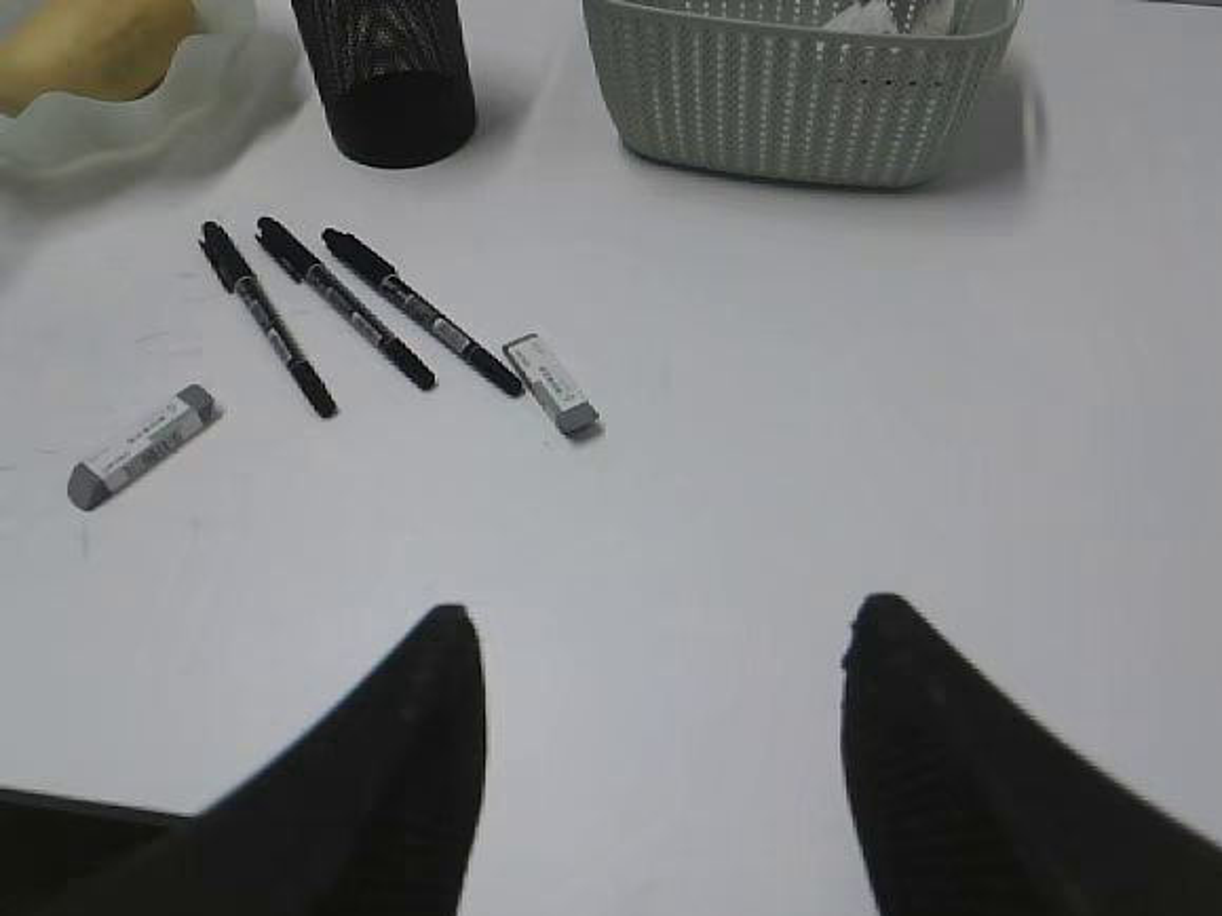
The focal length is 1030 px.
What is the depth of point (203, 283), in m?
0.461
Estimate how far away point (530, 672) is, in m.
0.352
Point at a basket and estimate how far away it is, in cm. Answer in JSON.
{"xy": [724, 85], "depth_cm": 46.1}
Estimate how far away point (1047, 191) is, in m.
0.504
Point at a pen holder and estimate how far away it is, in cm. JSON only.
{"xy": [387, 58], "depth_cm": 47.1}
